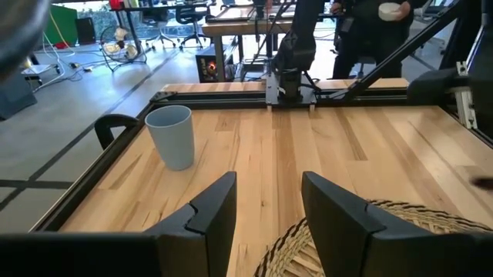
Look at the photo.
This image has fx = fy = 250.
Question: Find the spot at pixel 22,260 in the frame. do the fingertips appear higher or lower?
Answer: The fingertips are higher in the frame.

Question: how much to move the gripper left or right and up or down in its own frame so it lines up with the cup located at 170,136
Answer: The gripper should go 14.3 cm left and 8.1 cm down.

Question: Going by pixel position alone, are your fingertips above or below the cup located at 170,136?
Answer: The fingertips appear below the cup located at 170,136 in the photo.

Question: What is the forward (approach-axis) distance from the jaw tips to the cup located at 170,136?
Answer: 30.2 cm from the fingertips.

